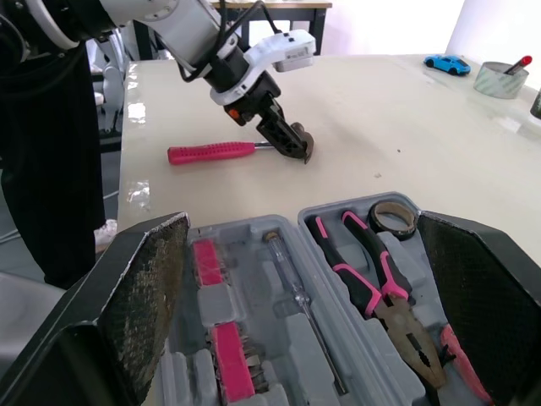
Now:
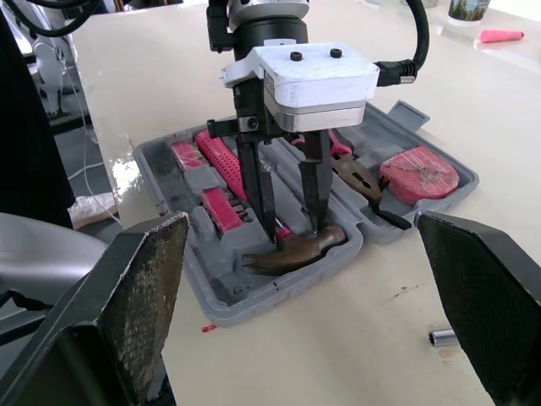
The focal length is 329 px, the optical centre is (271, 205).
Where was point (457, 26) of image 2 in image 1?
[540, 128]
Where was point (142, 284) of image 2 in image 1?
on the gripper
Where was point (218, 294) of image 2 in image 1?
out of view
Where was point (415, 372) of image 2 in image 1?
out of view
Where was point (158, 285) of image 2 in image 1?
on the gripper
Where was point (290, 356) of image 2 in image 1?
out of view
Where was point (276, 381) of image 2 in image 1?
out of view
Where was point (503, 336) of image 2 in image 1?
on the gripper
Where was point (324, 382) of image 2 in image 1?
out of view
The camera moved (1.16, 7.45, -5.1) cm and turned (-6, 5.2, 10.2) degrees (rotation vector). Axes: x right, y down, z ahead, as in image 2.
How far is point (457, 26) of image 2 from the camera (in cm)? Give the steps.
In image 1: (540, 128)
Lens distortion: too large to triangulate
Depth by eye ≈ 56.9 cm
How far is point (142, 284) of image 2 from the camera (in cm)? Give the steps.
In image 1: it moves with the camera, so can't triangulate
Depth by eye ≈ 6.8 cm
